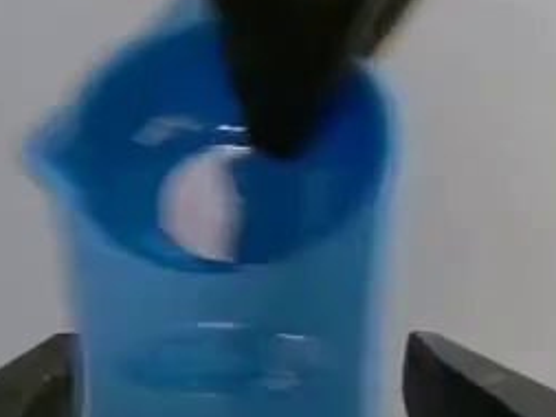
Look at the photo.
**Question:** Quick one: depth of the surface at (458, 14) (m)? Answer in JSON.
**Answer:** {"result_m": 0.276}

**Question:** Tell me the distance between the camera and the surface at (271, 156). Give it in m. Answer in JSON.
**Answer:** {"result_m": 0.137}

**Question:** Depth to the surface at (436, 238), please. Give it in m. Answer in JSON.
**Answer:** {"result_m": 0.238}

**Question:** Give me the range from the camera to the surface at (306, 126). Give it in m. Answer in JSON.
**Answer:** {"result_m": 0.124}

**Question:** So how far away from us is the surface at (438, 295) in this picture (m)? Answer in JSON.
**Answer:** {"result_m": 0.230}

